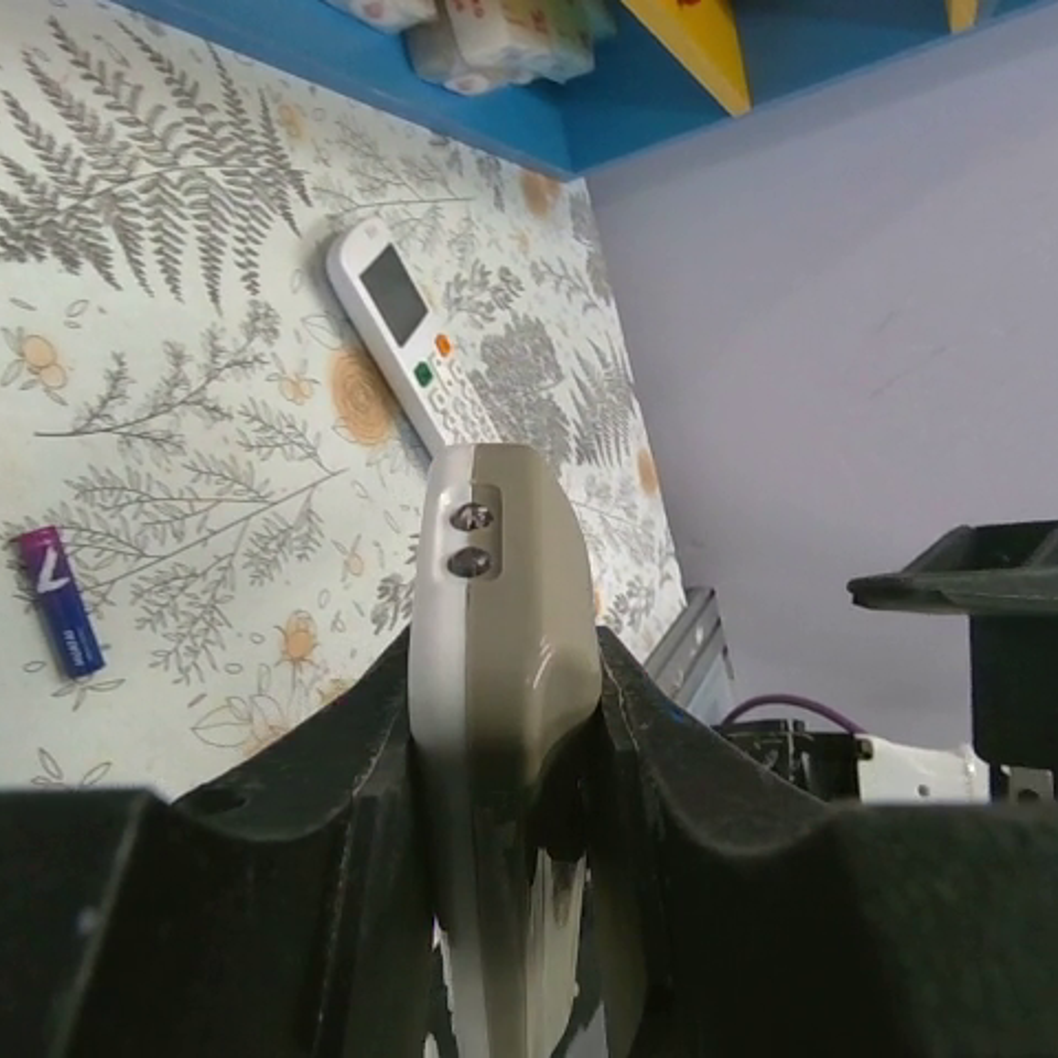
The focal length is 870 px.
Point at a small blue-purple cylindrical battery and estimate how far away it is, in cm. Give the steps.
Location: (45, 556)
Edges: (34, 529), (85, 673)
Apparent size = sqrt((85 - 34)**2 + (673 - 529)**2) = 153 px
Actual size ~ 4.2 cm
Depth = focal length * actual size / apparent size = 870 * 4.2 / 153 = 23.9 cm
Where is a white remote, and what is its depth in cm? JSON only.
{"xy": [413, 351], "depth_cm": 39.0}
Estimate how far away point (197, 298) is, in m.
0.308
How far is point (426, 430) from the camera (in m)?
0.405
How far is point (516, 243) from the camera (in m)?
0.554
